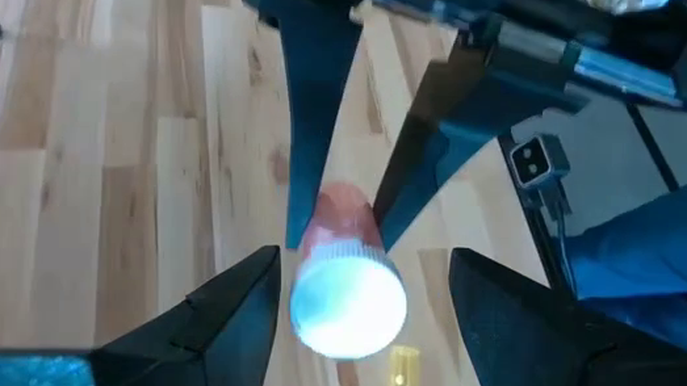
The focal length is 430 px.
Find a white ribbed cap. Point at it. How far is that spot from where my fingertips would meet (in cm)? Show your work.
Where the fingertips would meet: at (374, 268), depth ≈ 11.0 cm
White ribbed cap: at (348, 293), depth ≈ 10.2 cm
Forward = object depth - fingertip depth = 10.2 - 11.0 = -0.8 cm
Right of the fingertips ≈ -0.7 cm
Down from the fingertips ≈ 0.5 cm
Total distance = √(forward² + right² + down²) = √((-0.8)² + (-0.7)² + 0.5²) = 1.2 cm
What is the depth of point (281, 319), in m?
0.341
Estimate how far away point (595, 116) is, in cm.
183.4
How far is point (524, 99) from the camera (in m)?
0.121
